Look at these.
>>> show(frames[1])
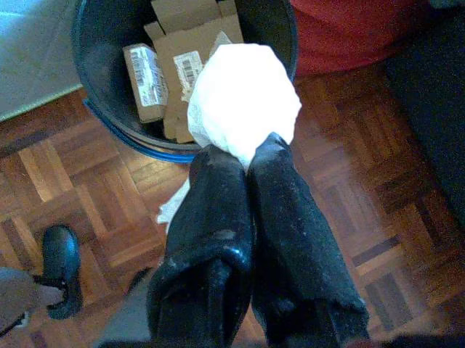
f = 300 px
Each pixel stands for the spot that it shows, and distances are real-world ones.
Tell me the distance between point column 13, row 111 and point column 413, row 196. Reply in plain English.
Looks like 37.8 inches.
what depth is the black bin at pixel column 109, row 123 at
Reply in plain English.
It's about 16.7 inches away.
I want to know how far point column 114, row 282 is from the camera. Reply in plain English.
Roughly 26.1 inches.
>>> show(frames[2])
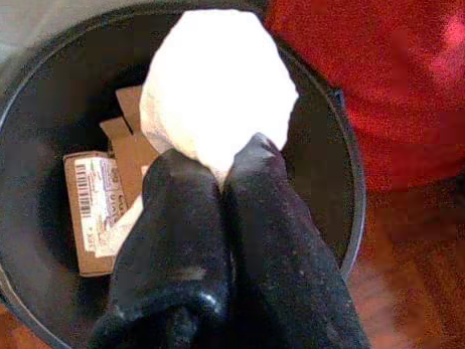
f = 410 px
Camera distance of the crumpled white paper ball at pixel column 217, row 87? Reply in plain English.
Roughly 3.2 inches from the viewpoint.
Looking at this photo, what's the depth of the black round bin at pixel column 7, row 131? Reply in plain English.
It's roughly 12.5 inches from the lens.
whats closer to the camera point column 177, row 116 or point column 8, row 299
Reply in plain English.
Should be point column 177, row 116.
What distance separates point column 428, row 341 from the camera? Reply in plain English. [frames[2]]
Roughly 25.6 inches.
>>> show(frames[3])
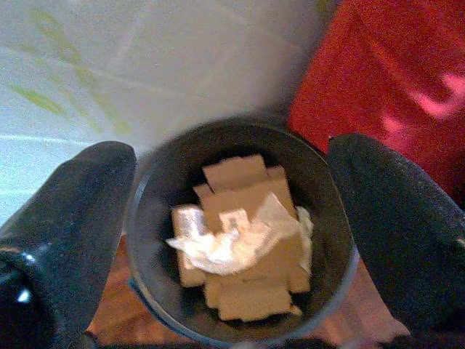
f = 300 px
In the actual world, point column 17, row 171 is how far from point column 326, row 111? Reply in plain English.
Looks like 14.1 inches.
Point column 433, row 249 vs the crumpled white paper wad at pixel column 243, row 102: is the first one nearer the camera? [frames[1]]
No
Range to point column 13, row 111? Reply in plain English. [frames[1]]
The depth is 25.5 inches.
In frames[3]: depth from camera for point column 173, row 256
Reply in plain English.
I'd estimate 18.8 inches.
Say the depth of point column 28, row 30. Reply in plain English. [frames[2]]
11.7 inches.
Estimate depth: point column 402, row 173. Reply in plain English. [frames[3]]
Maybe 2.8 inches.
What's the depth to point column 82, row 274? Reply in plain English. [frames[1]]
Looks like 26.0 inches.
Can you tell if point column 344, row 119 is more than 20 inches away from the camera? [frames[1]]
Yes
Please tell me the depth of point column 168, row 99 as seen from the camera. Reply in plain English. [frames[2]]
It's roughly 3.2 inches from the lens.
